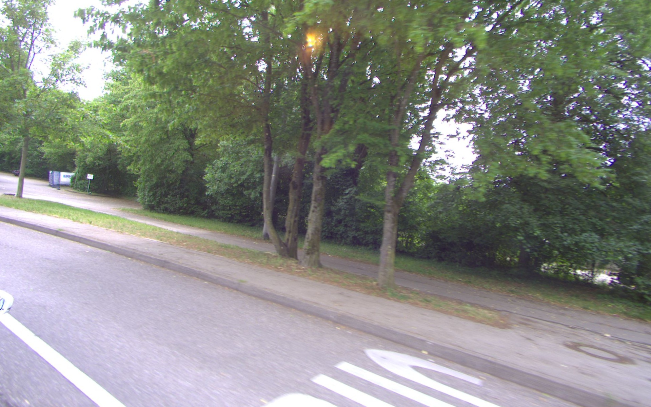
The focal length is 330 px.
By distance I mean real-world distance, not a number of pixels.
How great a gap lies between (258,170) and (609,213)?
13625 millimetres

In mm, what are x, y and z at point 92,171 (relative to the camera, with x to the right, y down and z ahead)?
(-26764, -4487, 38138)

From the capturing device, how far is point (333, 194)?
17734 mm

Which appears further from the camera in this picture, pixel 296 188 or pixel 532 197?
pixel 532 197

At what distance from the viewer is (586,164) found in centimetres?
584

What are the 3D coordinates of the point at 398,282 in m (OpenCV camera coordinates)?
(1.96, 1.84, 9.15)

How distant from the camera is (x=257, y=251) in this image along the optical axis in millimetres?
10213

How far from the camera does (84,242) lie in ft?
26.2

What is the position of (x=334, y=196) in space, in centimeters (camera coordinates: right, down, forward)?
(42, -84, 1837)

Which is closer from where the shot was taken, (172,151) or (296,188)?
(296,188)

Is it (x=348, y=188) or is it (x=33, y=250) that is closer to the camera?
(x=33, y=250)

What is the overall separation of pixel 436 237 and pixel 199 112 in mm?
11176

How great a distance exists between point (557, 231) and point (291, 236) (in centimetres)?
851

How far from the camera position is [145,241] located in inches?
352

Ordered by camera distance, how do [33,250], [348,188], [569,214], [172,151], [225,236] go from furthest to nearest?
[172,151], [348,188], [225,236], [569,214], [33,250]

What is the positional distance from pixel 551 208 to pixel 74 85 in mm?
19699

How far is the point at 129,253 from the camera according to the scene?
7.26 meters

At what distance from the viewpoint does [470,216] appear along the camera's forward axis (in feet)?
45.8

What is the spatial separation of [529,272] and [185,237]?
505 inches

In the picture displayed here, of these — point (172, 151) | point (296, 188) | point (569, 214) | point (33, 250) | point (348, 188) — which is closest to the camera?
point (33, 250)

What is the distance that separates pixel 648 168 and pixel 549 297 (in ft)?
16.5

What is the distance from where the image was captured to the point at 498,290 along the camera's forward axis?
35.6ft

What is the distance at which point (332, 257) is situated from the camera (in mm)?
13382
